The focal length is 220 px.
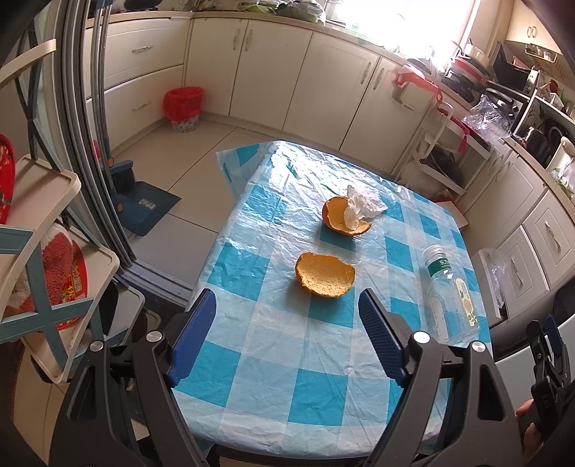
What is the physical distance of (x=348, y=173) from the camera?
428 millimetres

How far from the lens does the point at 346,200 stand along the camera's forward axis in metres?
0.314

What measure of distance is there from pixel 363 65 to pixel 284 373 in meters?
1.273

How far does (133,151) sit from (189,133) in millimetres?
363

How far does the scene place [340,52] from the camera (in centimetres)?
83.1

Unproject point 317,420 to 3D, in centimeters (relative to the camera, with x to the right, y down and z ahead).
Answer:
(2.9, 17.3, 14.9)

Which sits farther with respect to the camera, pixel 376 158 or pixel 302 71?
pixel 376 158

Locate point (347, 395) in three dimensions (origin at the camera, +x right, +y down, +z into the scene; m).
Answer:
(0.062, 0.161, 0.171)

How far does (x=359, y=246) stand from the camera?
1.017 ft

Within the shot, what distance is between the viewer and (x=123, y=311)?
0.358 m

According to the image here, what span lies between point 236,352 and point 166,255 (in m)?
0.602

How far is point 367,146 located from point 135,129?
134.5cm

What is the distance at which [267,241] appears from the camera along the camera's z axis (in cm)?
27.0

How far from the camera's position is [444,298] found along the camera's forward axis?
23.7cm

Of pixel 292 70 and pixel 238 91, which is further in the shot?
pixel 238 91

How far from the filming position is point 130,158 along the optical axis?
0.907 m

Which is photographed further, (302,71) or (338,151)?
(338,151)

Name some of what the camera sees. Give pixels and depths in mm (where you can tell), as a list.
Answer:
- white shelf rack [99, 263]: 262 mm
- crumpled white tissue [361, 207]: 335 mm
- red-lined trash bin [183, 108]: 1015 mm
- blue-checked table [288, 388]: 167 mm
- empty clear plastic bottle [451, 293]
